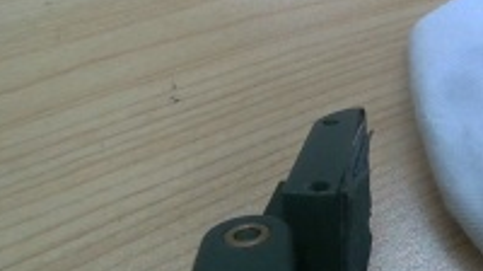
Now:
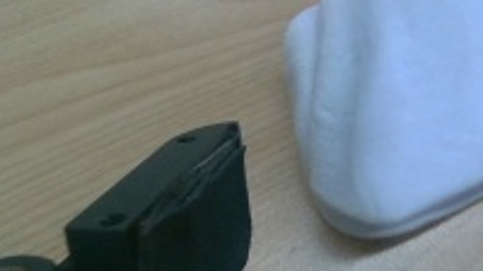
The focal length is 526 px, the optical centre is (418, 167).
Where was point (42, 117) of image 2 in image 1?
[336, 4]
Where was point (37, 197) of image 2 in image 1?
[335, 78]
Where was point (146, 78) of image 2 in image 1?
out of view
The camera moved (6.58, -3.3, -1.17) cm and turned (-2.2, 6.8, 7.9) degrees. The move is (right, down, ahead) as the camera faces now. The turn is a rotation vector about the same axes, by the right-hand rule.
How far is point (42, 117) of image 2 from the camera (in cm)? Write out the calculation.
Same point in image 1: (336, 4)
Lens distortion: small
Corrected for the turn = (336, 4) rotated by (2.2, -6.8, -7.9) degrees = (245, -6)
Parallax in x = 245 - 42 = 203 px
Pixels from centre = 245 - 418 = -173 px
Depth = (focal length · move right - pixels from centre · move ahead) / parallax = (526 · 6.58 - (-173) · (-1.17)) / 203 = (3461.08 - 202.41) / 203 = 3258.67 / 203 = 16.1 cm
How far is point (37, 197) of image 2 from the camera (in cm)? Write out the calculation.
Same point in image 1: (335, 78)
Lens distortion: small
Corrected for the turn = (335, 78) rotated by (2.2, -6.8, -7.9) degrees = (255, 71)
Parallax in x = 255 - 37 = 218 px
Pixels from centre = 255 - 418 = -163 px
Depth = (focal length · move right - pixels from centre · move ahead) / parallax = (526 · 6.58 - (-163) · (-1.17)) / 218 = (3461.08 - 190.71) / 218 = 3270.37 / 218 = 15.0 cm
